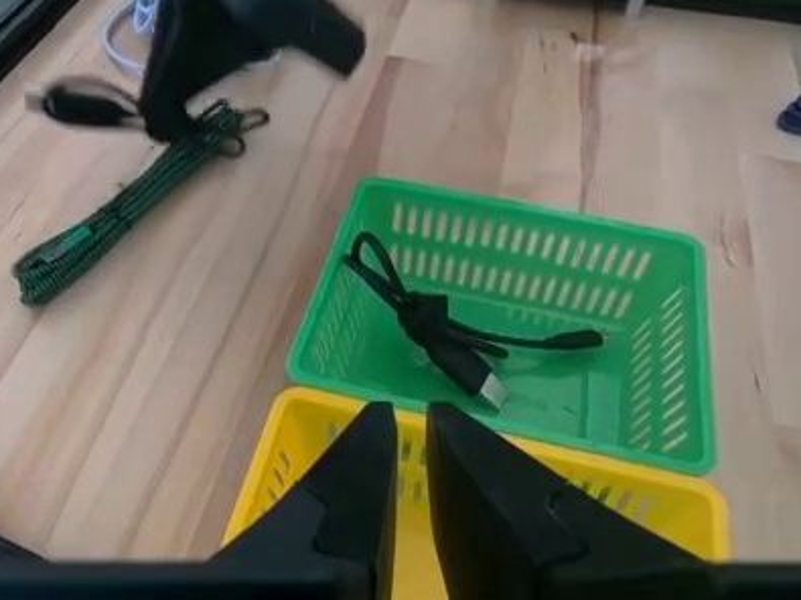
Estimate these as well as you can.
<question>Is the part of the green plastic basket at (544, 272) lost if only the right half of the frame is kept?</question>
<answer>No</answer>
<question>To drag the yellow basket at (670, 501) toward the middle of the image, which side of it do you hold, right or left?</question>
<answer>Left</answer>
